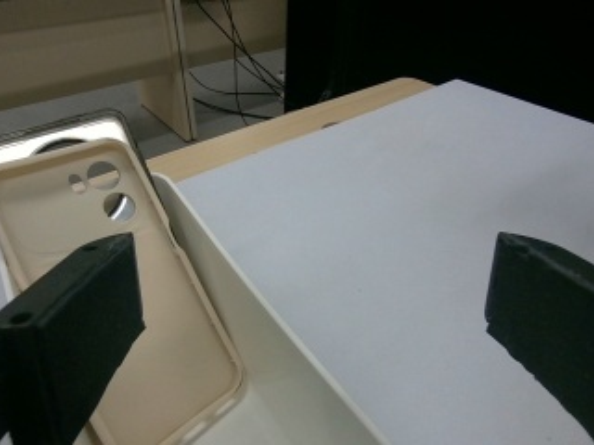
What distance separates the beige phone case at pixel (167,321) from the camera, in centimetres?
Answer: 23.3 centimetres
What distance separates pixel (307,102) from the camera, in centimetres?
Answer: 165.8 centimetres
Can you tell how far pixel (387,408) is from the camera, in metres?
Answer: 0.238 metres
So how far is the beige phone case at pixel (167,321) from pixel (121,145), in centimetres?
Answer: 10.8 centimetres
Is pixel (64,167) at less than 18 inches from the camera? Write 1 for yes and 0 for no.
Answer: 1
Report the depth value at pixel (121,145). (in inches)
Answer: 9.2 inches
